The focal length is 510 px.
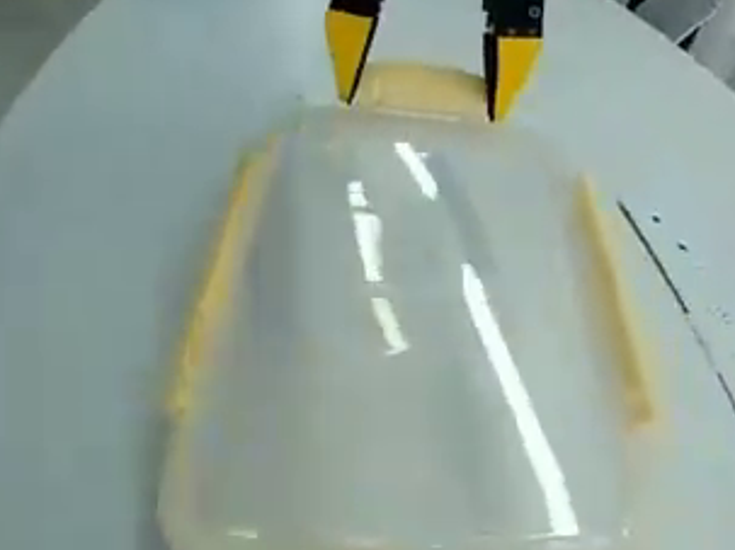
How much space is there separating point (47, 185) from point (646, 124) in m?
0.64

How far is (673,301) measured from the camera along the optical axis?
1.106ft

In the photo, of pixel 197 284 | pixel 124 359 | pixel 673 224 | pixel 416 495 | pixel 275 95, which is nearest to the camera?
pixel 416 495

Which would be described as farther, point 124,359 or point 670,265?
point 670,265

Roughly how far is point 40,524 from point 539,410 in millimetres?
239

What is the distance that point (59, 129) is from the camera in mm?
404

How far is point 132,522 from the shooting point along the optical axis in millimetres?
194

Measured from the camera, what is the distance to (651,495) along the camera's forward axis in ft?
0.75

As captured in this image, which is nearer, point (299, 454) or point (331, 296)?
point (299, 454)

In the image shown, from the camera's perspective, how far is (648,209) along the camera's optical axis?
1.358ft

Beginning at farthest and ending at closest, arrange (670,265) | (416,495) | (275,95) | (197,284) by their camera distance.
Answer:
(275,95) > (670,265) > (197,284) > (416,495)

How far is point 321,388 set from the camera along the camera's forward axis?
0.20m

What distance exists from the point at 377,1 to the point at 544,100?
39.2 cm

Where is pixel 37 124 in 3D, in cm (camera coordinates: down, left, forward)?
(-16.2, 31.9, 41.1)

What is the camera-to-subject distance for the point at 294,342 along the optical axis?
21.9 cm

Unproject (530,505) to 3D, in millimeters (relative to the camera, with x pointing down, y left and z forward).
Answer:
(90, -65, 182)

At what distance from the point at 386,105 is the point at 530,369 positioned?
0.461ft

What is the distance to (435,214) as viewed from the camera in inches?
10.32

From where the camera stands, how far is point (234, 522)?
0.559 feet

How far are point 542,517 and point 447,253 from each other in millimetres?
131

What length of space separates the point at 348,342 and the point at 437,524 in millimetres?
85

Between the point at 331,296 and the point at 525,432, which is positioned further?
the point at 331,296

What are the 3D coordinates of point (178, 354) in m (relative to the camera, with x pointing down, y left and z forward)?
(0.039, 0.101, 0.258)
